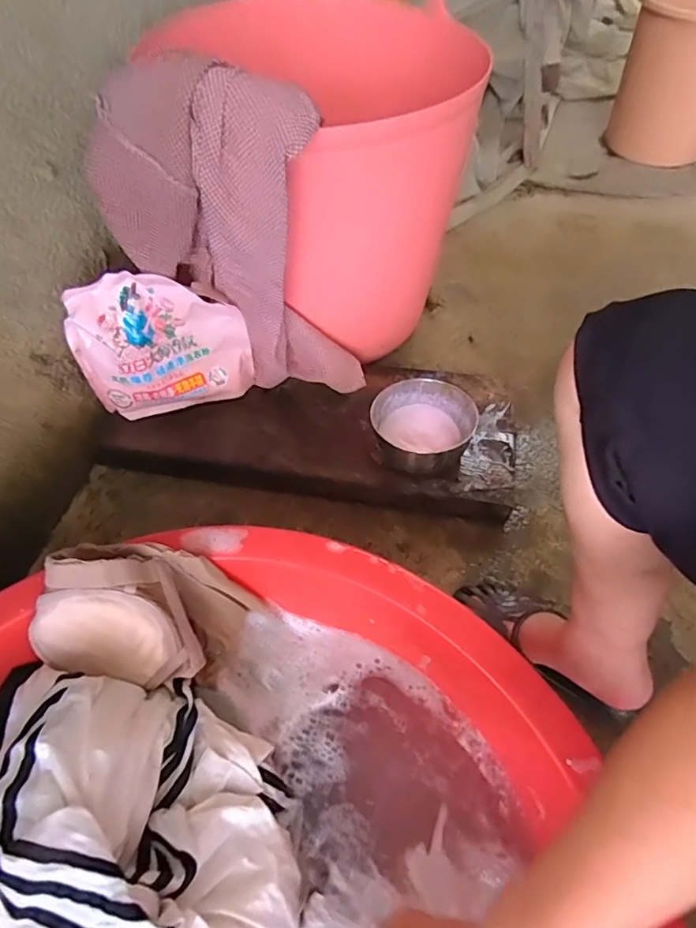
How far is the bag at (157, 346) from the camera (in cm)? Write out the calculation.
Endpoints: (65, 340), (250, 342)
True size ≈ 24.7 cm
Size in the image = √((250 - 65)² + (342 - 340)²) = 185 px
Focal length ≈ 540 px
Depth = focal length × true size / size in the image = 540 × 24.7 / 185 = 72.1 cm
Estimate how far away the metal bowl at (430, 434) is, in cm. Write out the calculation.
Endpoints: (369, 421), (478, 421)
True size ≈ 14.9 cm
Size in the image = 478 - 369 = 109 px
Depth = focal length × true size / size in the image = 540 × 14.9 / 109 = 73.8 cm
